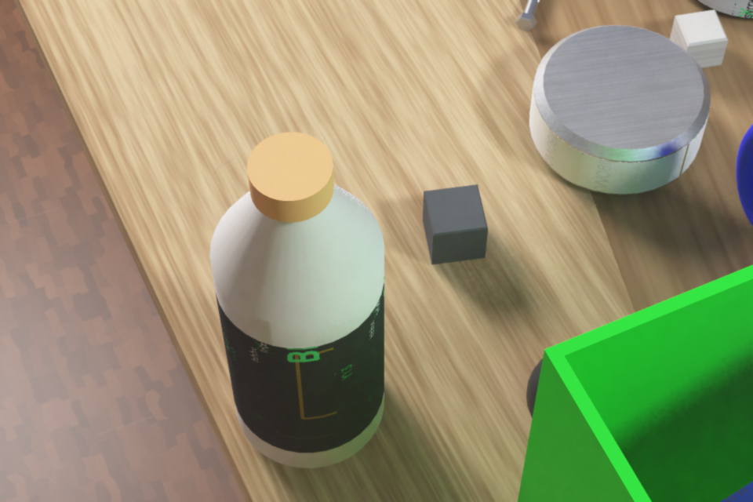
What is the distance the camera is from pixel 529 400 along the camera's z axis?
2.106ft

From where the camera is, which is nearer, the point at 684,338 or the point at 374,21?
the point at 684,338

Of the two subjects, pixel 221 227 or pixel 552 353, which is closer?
pixel 552 353

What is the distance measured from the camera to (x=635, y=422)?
49.5cm

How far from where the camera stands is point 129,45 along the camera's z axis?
786mm

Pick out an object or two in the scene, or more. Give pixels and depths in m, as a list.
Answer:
- bottle (301, 307): 0.548 m
- block (700, 37): 0.759 m

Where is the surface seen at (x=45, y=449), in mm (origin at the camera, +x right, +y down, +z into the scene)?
(-350, 211, 1597)

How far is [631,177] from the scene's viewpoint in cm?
71.5

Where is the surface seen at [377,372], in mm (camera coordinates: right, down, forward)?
(0, 50, 621)

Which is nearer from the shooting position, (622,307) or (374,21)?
(622,307)

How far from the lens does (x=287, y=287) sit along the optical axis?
1.787 ft

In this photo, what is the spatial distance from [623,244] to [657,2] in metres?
0.158

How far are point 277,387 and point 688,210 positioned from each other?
24.2 cm

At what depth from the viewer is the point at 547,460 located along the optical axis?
467 millimetres

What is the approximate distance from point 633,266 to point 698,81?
0.316 feet

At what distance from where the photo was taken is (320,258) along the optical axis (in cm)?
54.2

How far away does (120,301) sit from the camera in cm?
169.9

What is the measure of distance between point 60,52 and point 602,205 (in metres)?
0.290
